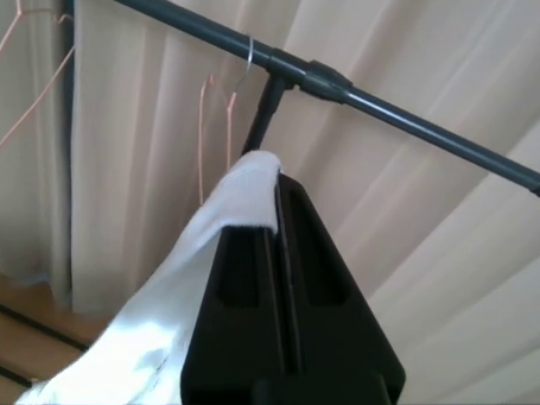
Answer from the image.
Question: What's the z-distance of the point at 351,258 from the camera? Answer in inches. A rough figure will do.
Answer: 35 inches

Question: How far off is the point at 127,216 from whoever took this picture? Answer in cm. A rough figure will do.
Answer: 99 centimetres

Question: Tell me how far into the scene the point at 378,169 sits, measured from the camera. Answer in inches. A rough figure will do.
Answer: 27 inches

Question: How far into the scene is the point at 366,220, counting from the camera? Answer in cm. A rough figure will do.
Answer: 78 centimetres

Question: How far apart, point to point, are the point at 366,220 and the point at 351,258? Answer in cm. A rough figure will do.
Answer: 13 centimetres

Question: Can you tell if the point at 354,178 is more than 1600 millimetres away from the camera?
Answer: no

